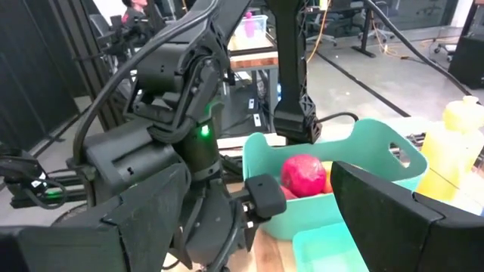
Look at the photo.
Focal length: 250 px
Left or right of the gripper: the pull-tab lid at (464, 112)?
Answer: Easy: right.
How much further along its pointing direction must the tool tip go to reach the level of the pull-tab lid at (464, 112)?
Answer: About 0.251 m.
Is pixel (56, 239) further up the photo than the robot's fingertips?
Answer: No.
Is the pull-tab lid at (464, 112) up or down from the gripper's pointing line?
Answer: Shift down.
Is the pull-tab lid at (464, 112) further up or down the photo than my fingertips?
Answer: In the photo, the pull-tab lid at (464, 112) appears further up.
